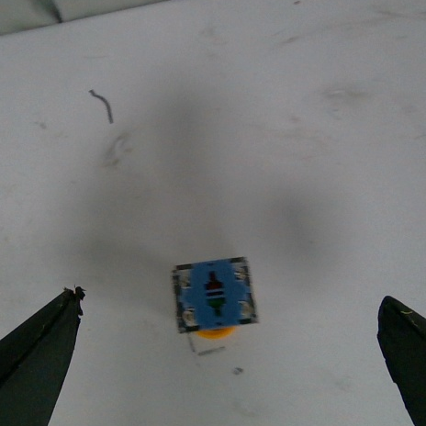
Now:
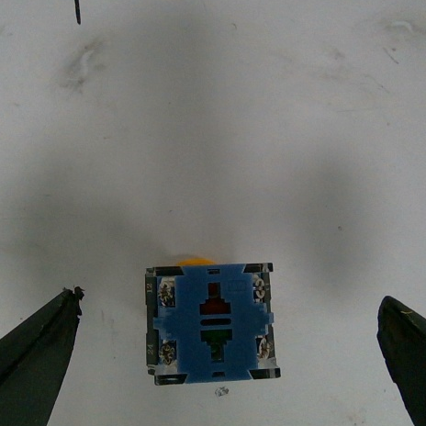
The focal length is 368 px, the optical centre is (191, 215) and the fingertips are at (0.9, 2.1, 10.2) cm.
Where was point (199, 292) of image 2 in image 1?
[203, 277]
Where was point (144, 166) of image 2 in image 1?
[164, 214]
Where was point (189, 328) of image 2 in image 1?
[199, 298]
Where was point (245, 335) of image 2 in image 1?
[233, 300]
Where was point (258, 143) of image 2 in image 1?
[243, 188]
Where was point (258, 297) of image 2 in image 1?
[240, 278]
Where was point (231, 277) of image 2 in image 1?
[221, 267]
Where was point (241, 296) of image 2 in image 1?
[228, 277]
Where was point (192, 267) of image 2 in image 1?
[198, 263]
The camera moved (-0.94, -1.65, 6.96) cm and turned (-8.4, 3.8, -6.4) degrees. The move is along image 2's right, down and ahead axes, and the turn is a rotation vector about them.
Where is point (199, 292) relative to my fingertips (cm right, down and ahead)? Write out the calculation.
Match in image 1: (203, 277)
Lens distortion: small
Without the rotation = (203, 277) rotated by (8.4, -3.8, 6.4) degrees = (175, 222)
Disparity in y = 222 − 292 = -70 px
Pixels from centre = 222 − 215 = 7 px
Depth = (focal length × move down − pixels from centre × move ahead) / disparity = (368 × (-1.65) − 7 × 6.96) / (-70) = (-607.2 − 48.72) / (-70) = -655.92 / (-70) = 9.4 cm
Right of the camera = (x − centre x) × depth / focal length = (199 − 191) × 9.4 / 368 = 0.2 cm
Down from the camera = (y − centre y) × depth / focal length = (292 − 215) × 9.4 / 368 = 2.0 cm
Offset = (right, down, depth) − fingertips = (0.2, 2.0, 9.4) − (0.9, 2.1, 10.2) = (-0.7, -0.1, -0.8) cm
If I closed now, would that point be between the fingertips? yes
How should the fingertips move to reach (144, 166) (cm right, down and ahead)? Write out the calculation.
Match in image 1: (164, 214)
Lens distortion: small
Without the rotation = (164, 214) rotated by (8.4, -3.8, 6.4) degrees = (142, 155)
Disparity in y = 155 − 166 = -11 px
Pixels from centre = 155 − 215 = -60 px
Depth = (focal length × move down − pixels from centre × move ahead) / disparity = (368 × (-1.65) − (-60) × 6.96) / (-11) = (-607.2 − (-417.6)) / (-11) = -189.6 / (-11) = 17.2 cm
Right of the camera = (x − centre x) × depth / focal length = (144 − 191) × 17.2 / 368 = -2.2 cm
Down from the camera = (y − centre y) × depth / focal length = (166 − 215) × 17.2 / 368 = -2.3 cm
Offset = (right, down, depth) − fingertips = (-2.2, -2.3, 17.2) − (0.9, 2.1, 10.2) = (-3.1, -4.4, 7.0) cm
If I closed now, would that point be between the fingertips? no
